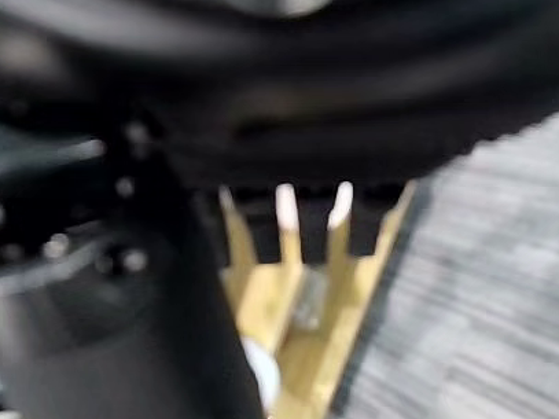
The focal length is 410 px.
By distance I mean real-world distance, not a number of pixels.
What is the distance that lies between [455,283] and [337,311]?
195 millimetres

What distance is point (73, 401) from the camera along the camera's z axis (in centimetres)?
6.6

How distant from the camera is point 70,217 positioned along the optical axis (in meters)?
0.069

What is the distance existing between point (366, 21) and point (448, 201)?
67.9 centimetres

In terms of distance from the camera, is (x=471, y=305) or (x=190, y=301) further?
(x=471, y=305)

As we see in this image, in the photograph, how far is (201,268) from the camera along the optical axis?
0.075 m

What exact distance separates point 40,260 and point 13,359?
17 mm

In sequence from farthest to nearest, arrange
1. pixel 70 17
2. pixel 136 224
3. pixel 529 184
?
pixel 529 184, pixel 136 224, pixel 70 17

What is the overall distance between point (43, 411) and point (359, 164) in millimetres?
66

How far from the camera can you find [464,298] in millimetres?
621

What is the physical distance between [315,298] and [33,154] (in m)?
0.648

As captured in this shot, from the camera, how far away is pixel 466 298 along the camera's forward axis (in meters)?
0.619

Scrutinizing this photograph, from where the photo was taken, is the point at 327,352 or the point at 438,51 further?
the point at 327,352

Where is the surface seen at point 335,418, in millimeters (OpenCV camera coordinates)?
(106, 397, 739)

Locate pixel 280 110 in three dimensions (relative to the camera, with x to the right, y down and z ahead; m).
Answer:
(0.000, -0.012, 0.055)

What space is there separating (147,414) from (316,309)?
635mm

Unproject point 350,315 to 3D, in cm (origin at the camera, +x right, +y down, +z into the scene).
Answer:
(11.4, 17.0, 64.1)

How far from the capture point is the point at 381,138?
60 millimetres

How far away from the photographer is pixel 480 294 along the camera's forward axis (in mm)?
607

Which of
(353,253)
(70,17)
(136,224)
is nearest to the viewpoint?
(70,17)

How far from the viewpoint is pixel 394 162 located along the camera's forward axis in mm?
66

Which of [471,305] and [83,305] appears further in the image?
[471,305]

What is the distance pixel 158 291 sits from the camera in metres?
0.067
